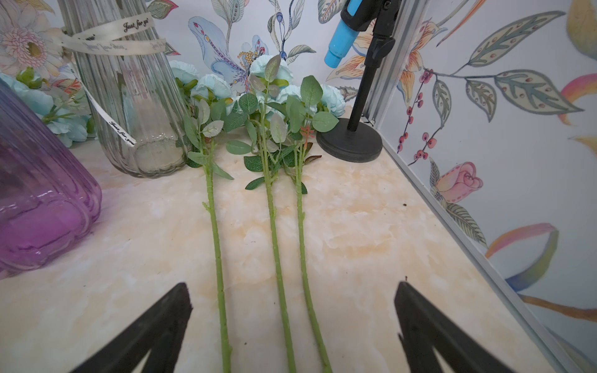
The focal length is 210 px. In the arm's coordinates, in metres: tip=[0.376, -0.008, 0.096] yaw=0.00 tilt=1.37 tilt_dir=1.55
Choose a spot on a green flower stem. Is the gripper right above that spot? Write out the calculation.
Green flower stem: pixel (227, 348)
Where the gripper would land: (280, 356)
Offset right in the image ~ -0.038 m
Offset up in the image ~ 0.002 m
Image right, in the arm's axes = (cos(yaw), sin(yaw)) = (cos(0.00), sin(0.00)) = (1.000, 0.000)
Image up, in the arm's axes = (-sin(yaw), cos(yaw)) = (0.000, 1.000)
Move = offset right * image right + offset up * image up = -0.038 * (1.000, 0.000) + 0.002 * (0.000, 1.000) = (-0.038, 0.002) m
New position = tip + move = (0.376, -0.008) + (-0.038, 0.002) = (0.338, -0.006) m
Length of the move = sqrt((-0.038)**2 + 0.002**2) = 0.038 m
Lined up (within 0.02 m)? 0.038 >= 0.02, so no
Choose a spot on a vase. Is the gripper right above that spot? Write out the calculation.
Vase: pixel (131, 83)
Where the gripper would land: (280, 356)
Offset right in the image ~ -0.155 m
Offset up in the image ~ 0.158 m
Image right, in the arm's axes = (cos(yaw), sin(yaw)) = (cos(0.00), sin(0.00)) = (1.000, 0.000)
Image up, in the arm's axes = (-sin(yaw), cos(yaw)) = (0.000, 1.000)
Move = offset right * image right + offset up * image up = -0.155 * (1.000, 0.000) + 0.158 * (0.000, 1.000) = (-0.155, 0.158) m
New position = tip + move = (0.376, -0.008) + (-0.155, 0.158) = (0.221, 0.150) m
Length of the move = sqrt((-0.155)**2 + 0.158**2) = 0.221 m
Lined up (within 0.02 m)? 0.221 >= 0.02, so no
